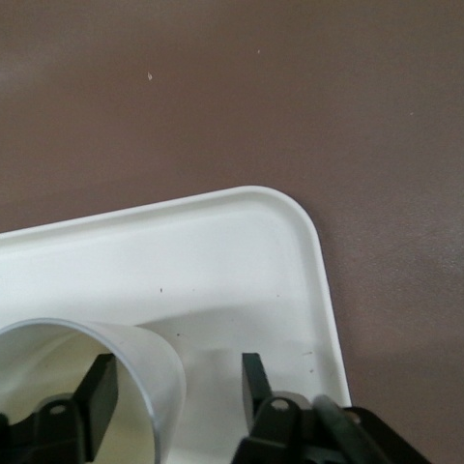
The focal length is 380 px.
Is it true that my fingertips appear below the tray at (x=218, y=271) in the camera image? Yes
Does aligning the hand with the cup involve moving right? No
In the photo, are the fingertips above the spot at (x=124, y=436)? Yes
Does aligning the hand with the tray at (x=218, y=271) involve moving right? Yes
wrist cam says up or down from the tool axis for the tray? Up
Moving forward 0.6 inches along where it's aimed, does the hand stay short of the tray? Yes
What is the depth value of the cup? Approximately 6.5 inches
